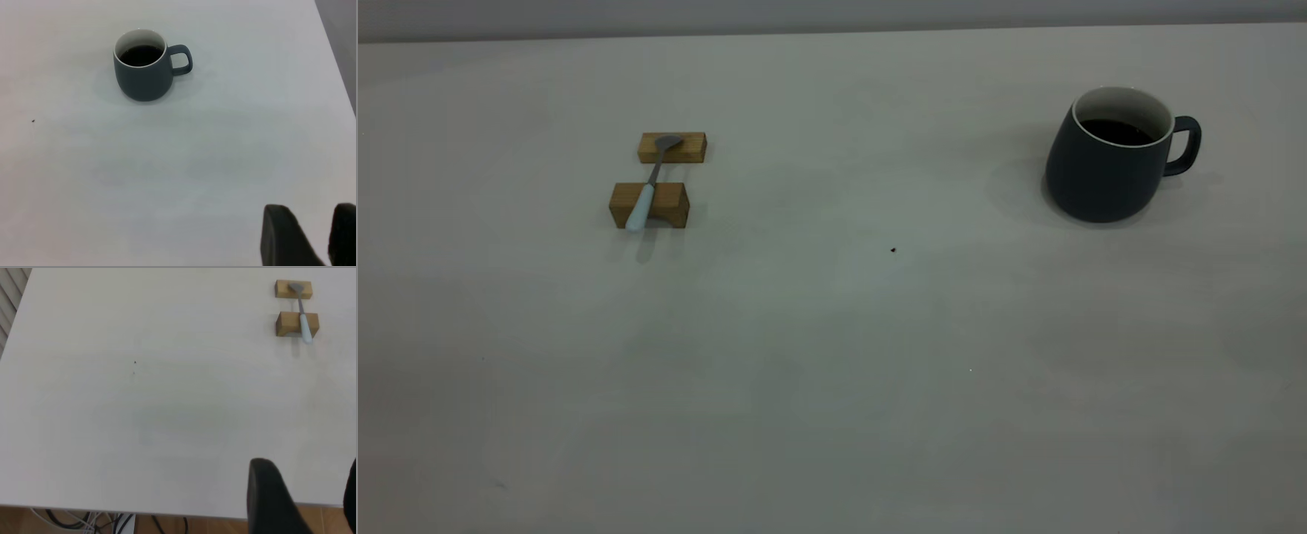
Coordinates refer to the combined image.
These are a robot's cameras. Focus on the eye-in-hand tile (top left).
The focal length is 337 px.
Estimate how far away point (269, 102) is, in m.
0.567
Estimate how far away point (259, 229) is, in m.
0.465
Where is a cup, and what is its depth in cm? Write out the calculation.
Pixel: (143, 74)
Edge pixels: (123, 34), (170, 86)
Size in the image = √((170 - 123)² + (86 - 34)²) = 70 px
True size ≈ 11.3 cm
Distance from the camera = focal length × true size / size in the image = 337 × 11.3 / 70 = 54.4 cm
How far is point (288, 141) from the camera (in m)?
0.529
